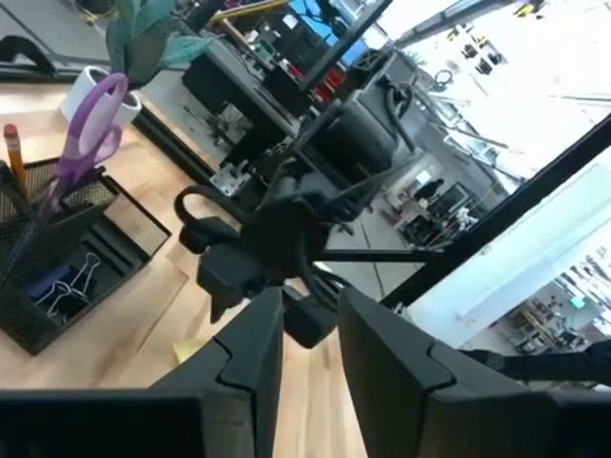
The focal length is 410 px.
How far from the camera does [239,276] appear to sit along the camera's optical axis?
33.4 cm

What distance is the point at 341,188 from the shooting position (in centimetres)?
31.9

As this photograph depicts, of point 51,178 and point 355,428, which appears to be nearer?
point 51,178

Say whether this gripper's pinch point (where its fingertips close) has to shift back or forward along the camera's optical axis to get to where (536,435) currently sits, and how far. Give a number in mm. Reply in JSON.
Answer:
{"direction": "back", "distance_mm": 71}

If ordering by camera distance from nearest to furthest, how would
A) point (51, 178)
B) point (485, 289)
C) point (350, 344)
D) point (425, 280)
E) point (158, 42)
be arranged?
point (350, 344), point (51, 178), point (158, 42), point (425, 280), point (485, 289)

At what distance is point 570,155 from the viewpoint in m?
0.757

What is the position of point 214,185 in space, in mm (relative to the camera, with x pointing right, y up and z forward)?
(-183, 88, 815)

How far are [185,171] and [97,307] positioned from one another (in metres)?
0.465

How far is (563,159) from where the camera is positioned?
29.99 inches

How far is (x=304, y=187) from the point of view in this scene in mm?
307

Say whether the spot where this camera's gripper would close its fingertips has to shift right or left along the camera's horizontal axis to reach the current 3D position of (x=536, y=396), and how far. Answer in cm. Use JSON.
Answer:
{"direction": "right", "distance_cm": 1.9}

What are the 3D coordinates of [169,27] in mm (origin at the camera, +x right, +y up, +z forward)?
(-191, 284, 566)

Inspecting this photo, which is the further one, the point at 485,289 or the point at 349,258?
the point at 485,289

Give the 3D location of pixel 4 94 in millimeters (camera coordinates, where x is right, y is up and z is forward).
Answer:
(-405, 181, 523)

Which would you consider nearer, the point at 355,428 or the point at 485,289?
the point at 355,428

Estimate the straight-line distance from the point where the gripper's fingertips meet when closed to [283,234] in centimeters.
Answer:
20.7

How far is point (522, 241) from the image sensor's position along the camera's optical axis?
382.0cm

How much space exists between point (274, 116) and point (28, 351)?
3.209 feet

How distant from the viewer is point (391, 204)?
5.122 metres

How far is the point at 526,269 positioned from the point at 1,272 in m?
4.094

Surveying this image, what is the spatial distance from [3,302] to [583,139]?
0.881 m

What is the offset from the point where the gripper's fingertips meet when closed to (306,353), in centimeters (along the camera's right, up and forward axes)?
(-0.2, -17.2, 52.9)

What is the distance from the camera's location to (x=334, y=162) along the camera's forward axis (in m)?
0.338

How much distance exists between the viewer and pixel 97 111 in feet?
1.103

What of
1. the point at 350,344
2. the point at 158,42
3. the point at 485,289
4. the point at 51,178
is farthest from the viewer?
the point at 485,289

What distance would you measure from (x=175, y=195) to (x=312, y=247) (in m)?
0.453

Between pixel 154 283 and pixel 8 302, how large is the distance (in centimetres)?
18.7
